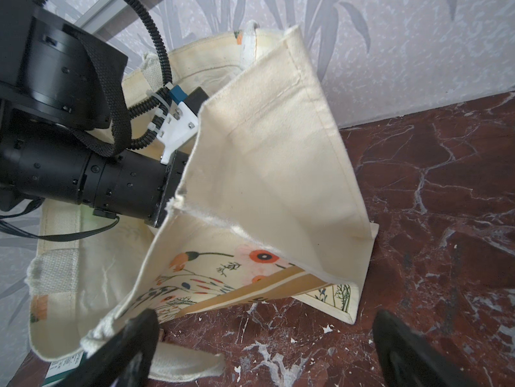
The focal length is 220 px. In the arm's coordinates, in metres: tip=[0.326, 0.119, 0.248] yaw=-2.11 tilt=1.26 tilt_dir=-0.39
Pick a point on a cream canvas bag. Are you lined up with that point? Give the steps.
Cream canvas bag: pixel (280, 167)
Spot straight below the gripper: (352, 381)
Gap right in the image ≈ 0.006 m (measured parallel to the ground, though from here the point appears left of the landing spot)
Gap up in the image ≈ 0.114 m
Image right, in the arm's axes = (cos(yaw), sin(yaw)) = (cos(-2.11), sin(-2.11)) = (-0.513, -0.858)
Image up, in the arm's axes = (-sin(yaw), cos(yaw)) = (0.858, -0.513)
Move = gap right · image right + gap up · image up = 0.006 · (-0.513, -0.858) + 0.114 · (0.858, -0.513) = (0.095, -0.064) m
New position = tip + move = (0.326, 0.119) + (0.095, -0.064) = (0.421, 0.055) m
Length of the move = √(0.095² + (-0.064)²) = 0.115 m
Lined up (within 0.02 m)? 0.115 ≥ 0.02, so no
